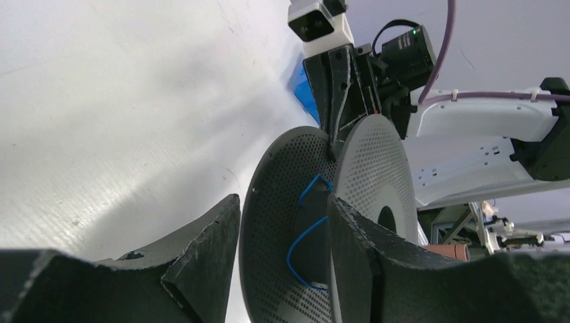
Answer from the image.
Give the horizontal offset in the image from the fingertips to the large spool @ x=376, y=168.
right: 66 millimetres

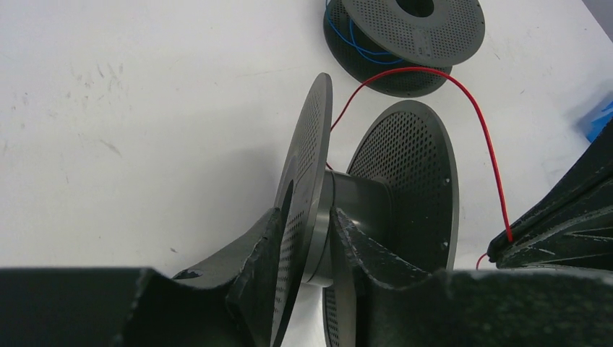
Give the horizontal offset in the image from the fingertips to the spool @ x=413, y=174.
right: 63 millimetres

